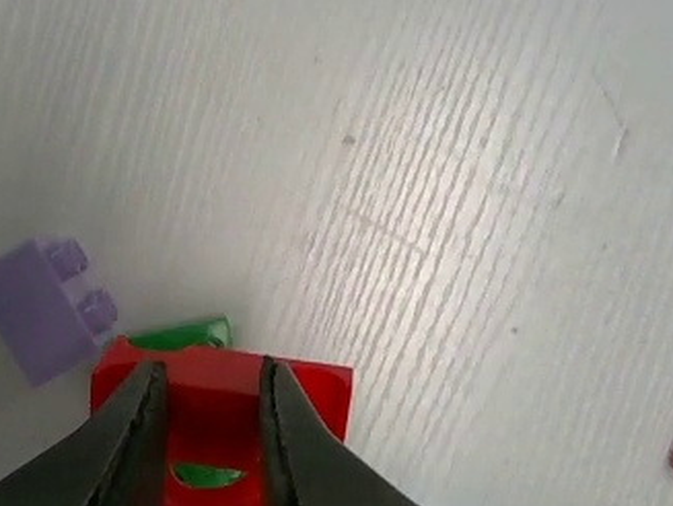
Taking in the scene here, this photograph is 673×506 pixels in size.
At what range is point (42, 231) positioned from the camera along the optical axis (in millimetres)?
215

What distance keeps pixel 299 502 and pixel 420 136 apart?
160mm

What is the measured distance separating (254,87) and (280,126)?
0.51 inches

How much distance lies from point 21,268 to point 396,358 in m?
0.106

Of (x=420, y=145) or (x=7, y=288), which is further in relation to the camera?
(x=420, y=145)

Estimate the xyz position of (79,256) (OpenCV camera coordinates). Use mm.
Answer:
(-68, 1, 209)

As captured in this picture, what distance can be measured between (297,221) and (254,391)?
91 millimetres

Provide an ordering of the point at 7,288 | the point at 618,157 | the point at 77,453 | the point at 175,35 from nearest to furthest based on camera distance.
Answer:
1. the point at 77,453
2. the point at 7,288
3. the point at 175,35
4. the point at 618,157

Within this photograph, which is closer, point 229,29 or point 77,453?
point 77,453

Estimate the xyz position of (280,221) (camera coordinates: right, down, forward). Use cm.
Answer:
(-1.6, -0.9, 22.5)

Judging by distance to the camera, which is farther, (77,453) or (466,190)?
(466,190)

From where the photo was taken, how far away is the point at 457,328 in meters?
0.234

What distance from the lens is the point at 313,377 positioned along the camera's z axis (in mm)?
153

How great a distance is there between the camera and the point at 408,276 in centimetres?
23.1

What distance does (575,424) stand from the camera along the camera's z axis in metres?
0.240

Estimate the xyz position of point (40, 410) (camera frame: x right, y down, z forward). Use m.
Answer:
(-0.083, 0.044, 0.216)

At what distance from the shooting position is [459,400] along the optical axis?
0.769 feet

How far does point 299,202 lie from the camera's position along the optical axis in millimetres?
225

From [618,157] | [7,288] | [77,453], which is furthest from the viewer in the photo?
[618,157]

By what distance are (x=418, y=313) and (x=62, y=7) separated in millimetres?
129

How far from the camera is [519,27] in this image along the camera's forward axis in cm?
23.3

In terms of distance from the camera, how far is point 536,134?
235 millimetres

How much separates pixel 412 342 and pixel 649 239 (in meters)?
0.074
